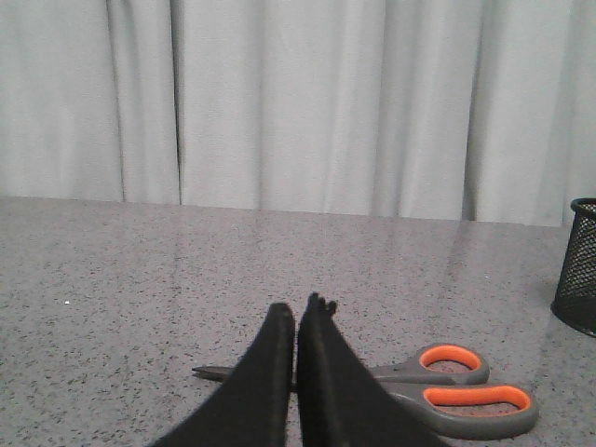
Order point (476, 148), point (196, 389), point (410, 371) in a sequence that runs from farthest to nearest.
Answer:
1. point (476, 148)
2. point (410, 371)
3. point (196, 389)

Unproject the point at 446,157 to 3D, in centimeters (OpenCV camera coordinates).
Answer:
(20.2, -6.4, 63.0)

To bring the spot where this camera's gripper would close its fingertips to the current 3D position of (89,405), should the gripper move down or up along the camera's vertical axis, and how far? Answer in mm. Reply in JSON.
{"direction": "down", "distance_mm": 76}

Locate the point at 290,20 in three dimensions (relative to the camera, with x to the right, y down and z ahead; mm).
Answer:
(-11, -231, 576)

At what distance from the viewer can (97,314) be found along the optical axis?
34.3cm

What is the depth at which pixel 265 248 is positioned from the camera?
493mm

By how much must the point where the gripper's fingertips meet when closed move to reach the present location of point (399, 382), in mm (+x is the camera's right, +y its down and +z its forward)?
(66, 81, 182)

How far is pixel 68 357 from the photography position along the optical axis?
0.954ft

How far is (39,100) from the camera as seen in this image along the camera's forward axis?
537 mm

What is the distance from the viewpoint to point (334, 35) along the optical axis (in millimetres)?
573

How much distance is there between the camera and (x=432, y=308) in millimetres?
393

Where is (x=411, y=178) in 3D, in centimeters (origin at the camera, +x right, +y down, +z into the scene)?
(15.4, -3.6, 63.0)

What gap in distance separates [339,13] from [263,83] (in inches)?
4.97

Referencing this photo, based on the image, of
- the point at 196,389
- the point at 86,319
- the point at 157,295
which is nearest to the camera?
the point at 196,389

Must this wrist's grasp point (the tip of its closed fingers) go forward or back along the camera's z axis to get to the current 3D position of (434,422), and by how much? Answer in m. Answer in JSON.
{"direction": "forward", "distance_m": 0.140}

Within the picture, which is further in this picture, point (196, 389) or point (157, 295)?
point (157, 295)

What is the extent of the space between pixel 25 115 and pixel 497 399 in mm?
557

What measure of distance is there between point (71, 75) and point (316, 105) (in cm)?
29.1

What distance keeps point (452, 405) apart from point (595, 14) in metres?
0.572

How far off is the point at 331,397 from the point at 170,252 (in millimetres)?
411

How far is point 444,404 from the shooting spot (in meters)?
0.272

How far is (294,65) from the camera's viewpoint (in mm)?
588

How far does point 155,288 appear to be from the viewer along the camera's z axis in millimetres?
389

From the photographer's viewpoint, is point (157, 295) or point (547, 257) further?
point (547, 257)

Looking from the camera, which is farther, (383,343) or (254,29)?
(254,29)

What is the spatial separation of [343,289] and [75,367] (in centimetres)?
22.2

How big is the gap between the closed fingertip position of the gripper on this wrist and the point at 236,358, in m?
0.204
